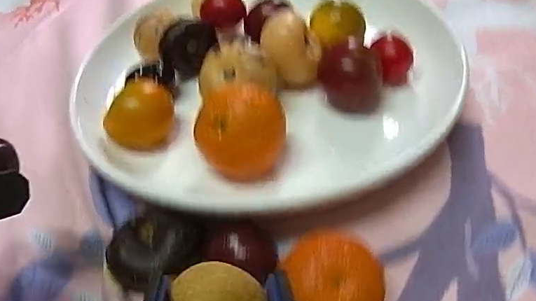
Prompt: With the gripper opened to 9 cm, will the orange tomato @ (139, 117) fit between the fingers? Answer yes or no.
Response: yes

Prompt: Can you tell how far the orange tomato @ (139, 117) is from the camera? Report lengths in cm. Leave out the unit.
Response: 24.1

